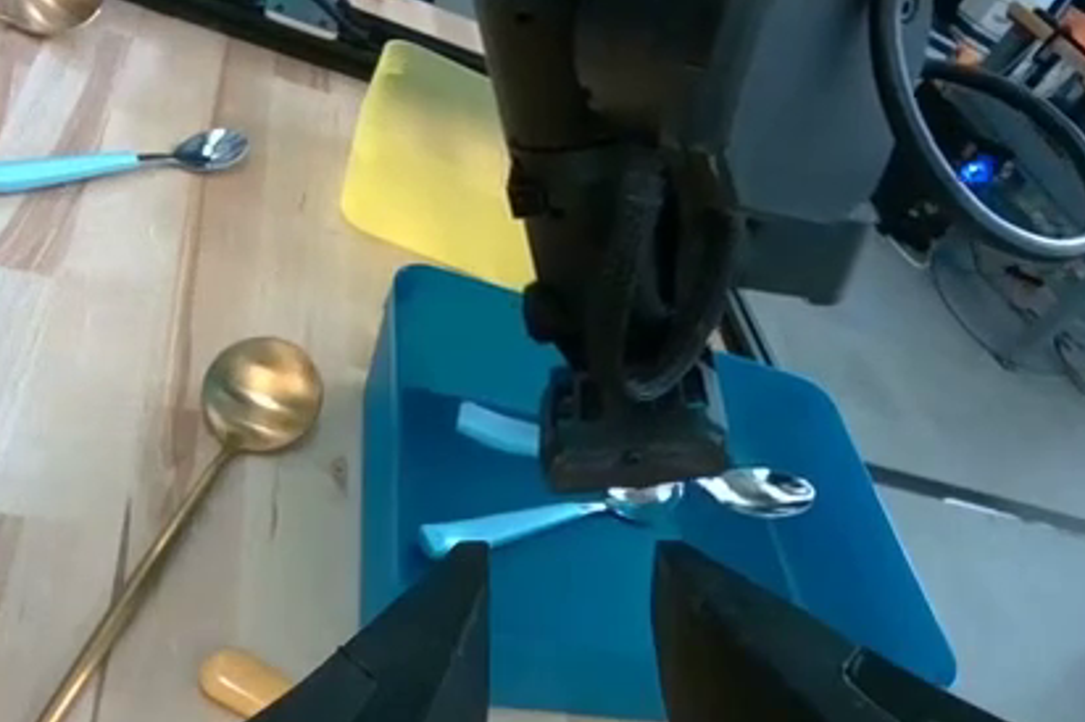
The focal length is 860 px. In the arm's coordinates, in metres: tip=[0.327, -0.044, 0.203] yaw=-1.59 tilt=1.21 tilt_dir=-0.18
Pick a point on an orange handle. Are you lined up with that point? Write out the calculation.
Orange handle: pixel (240, 683)
Spot straight below the gripper: below the image
Error right in the image ≈ -0.027 m
Error up in the image ≈ 0.088 m
Image right, in the arm's axes = (cos(yaw), sin(yaw)) = (cos(-1.59), sin(-1.59)) = (-0.019, -1.000)
Image up, in the arm's axes = (-sin(yaw), cos(yaw)) = (1.000, -0.019)
Move = error right * image right + error up * image up = -0.027 * (-0.019, -1.000) + 0.088 * (1.000, -0.019) = (0.089, 0.025) m
Target = tip + move = (0.327, -0.044) + (0.089, 0.025) = (0.416, -0.019) m
Distance to move = sqrt(0.089^2 + 0.025^2) = 0.092 m
Lined up (within 0.02 m)? 0.092 >= 0.02, so no
